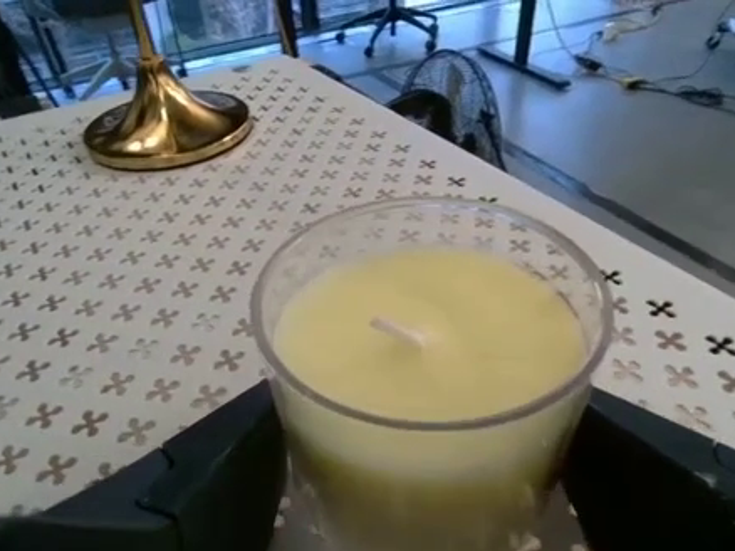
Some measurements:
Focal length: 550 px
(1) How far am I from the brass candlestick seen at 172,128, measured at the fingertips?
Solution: 6.1 inches
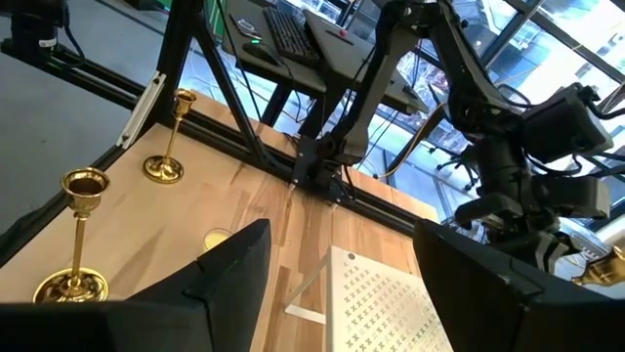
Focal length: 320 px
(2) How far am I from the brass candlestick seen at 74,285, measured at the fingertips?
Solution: 15.0 inches
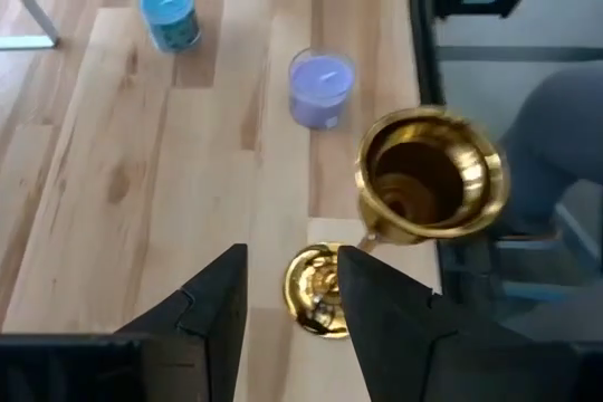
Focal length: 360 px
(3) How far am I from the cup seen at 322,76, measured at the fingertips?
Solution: 8.6 inches
